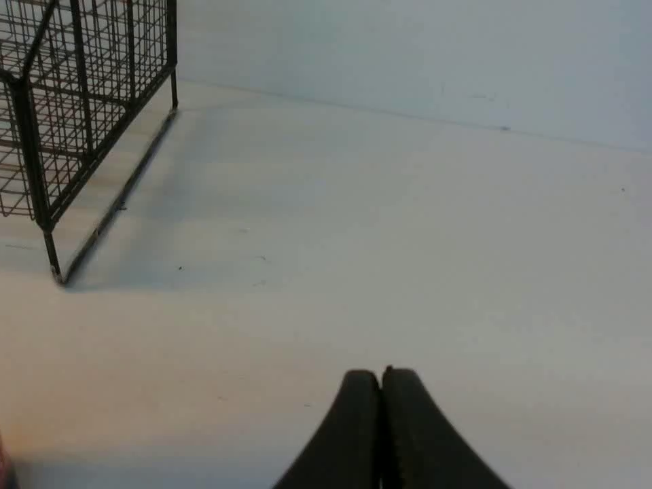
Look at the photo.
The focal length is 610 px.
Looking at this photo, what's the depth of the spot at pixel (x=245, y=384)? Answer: ~11.4 in
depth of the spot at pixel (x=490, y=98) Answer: ~21.7 in
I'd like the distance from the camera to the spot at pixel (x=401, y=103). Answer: ~22.2 in
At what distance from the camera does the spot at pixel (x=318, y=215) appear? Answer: ~16.4 in
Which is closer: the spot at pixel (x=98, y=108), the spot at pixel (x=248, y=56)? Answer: The spot at pixel (x=98, y=108)
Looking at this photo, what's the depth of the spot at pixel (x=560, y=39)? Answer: ~20.2 in
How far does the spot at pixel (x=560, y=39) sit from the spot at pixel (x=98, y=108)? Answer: ~14.5 in
